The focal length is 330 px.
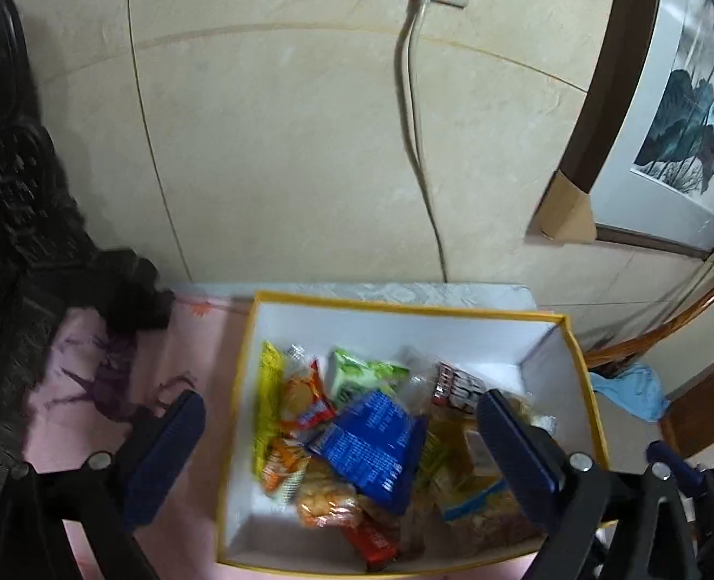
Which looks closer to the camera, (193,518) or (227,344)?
(193,518)

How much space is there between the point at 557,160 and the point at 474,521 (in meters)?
0.40

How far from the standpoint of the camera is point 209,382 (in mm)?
343

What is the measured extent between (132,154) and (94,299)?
0.604 feet

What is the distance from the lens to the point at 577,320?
654mm

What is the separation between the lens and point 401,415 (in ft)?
0.85

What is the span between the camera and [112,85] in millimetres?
208

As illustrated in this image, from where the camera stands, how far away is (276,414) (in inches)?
11.63

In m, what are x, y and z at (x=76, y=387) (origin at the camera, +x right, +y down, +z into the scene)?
(-0.353, 0.123, 0.295)

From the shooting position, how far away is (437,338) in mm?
334

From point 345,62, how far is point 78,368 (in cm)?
46.7

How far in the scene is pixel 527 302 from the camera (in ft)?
1.59

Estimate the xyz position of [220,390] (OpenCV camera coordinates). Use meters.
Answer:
(-0.153, 0.112, 0.339)

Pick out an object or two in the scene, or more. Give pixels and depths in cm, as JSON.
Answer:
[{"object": "orange packet", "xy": [285, 466], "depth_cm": 25.9}, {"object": "blue packet", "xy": [368, 448], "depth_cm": 23.9}]

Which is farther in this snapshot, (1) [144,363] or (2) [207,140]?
(1) [144,363]

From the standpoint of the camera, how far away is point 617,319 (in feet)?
2.26

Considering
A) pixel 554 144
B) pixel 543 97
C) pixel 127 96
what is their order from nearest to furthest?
pixel 127 96
pixel 543 97
pixel 554 144

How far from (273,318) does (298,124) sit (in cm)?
18.6
